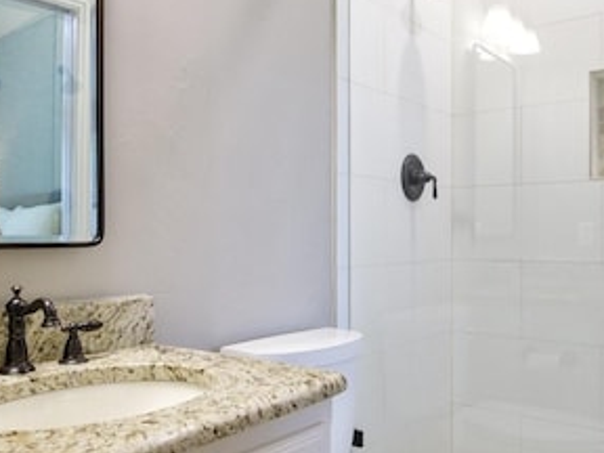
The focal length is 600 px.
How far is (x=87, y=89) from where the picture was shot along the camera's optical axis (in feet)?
4.17

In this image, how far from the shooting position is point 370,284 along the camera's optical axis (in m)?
2.08

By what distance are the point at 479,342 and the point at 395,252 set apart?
18.8 inches

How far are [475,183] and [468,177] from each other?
0.04 metres

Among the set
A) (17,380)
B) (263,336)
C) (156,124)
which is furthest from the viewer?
(263,336)

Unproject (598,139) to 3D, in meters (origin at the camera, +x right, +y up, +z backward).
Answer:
(1.09, 0.32, -2.18)

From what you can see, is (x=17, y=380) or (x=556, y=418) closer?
(x=17, y=380)

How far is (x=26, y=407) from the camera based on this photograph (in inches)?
40.9

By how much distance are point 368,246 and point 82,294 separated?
1059 millimetres

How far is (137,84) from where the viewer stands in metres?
1.37

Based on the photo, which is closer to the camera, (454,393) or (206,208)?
(206,208)

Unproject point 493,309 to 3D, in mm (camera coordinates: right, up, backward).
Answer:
(709, -305, -2203)

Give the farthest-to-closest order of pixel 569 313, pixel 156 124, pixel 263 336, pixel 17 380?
pixel 569 313 > pixel 263 336 > pixel 156 124 > pixel 17 380

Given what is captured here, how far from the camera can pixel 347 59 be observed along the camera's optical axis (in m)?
2.00

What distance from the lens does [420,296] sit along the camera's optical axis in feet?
7.40

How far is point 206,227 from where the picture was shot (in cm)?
151

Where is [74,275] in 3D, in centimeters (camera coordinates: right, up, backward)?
(-46, -10, -125)

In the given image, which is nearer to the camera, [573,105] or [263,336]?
[263,336]

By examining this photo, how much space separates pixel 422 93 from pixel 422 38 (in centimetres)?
20

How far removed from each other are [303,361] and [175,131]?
0.64m

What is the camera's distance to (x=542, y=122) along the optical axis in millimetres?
2158

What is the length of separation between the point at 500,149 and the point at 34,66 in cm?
165

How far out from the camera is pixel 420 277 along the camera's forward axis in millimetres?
2257
